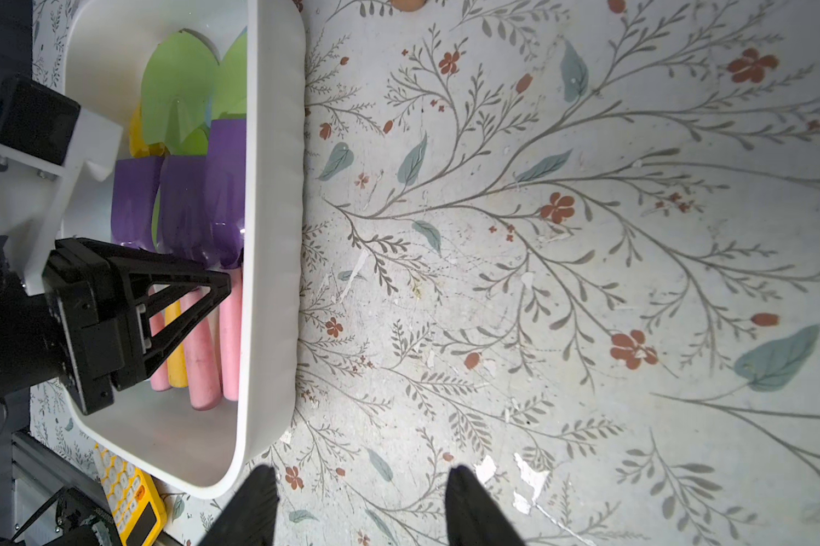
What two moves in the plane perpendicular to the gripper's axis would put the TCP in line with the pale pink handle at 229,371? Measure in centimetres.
The alignment correction needed for the pale pink handle at 229,371 in the end effector's frame is 11.8 centimetres left and 12.2 centimetres down.
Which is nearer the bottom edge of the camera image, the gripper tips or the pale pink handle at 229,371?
The gripper tips are nearer the bottom of the camera image than the pale pink handle at 229,371.
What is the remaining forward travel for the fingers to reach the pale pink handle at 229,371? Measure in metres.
The pale pink handle at 229,371 is 0.188 metres ahead.
